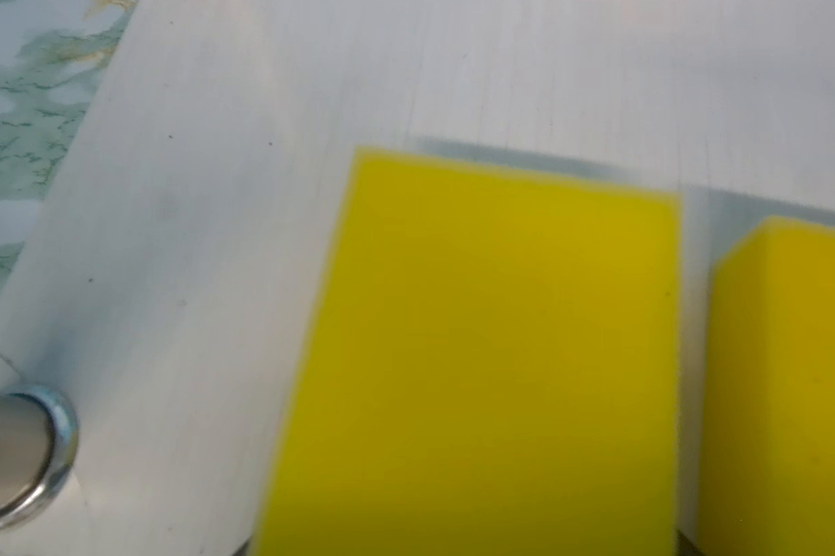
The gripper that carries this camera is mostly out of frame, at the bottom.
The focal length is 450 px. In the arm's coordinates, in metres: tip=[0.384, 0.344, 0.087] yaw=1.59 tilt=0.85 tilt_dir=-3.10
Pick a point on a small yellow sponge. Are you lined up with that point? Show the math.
Small yellow sponge: pixel (467, 401)
Going straight down, the gripper lands at: (458, 547)
Offset right in the image ≈ 0.002 m
Offset up in the image ≈ 0.024 m
Image right, in the arm's axes = (cos(yaw), sin(yaw)) = (cos(1.59), sin(1.59)) = (-0.019, 1.000)
Image up, in the arm's axes = (-sin(yaw), cos(yaw)) = (-1.000, -0.019)
Move = offset right × image right + offset up × image up = 0.002 × (-0.019, 1.000) + 0.024 × (-1.000, -0.019) = (-0.024, 0.002) m
New position = tip + move = (0.384, 0.344) + (-0.024, 0.002) = (0.360, 0.346) m
Length of the move = √((-0.024)² + 0.002²) = 0.024 m
Lined up (within 0.02 m)? 0.024 ≥ 0.02, so no
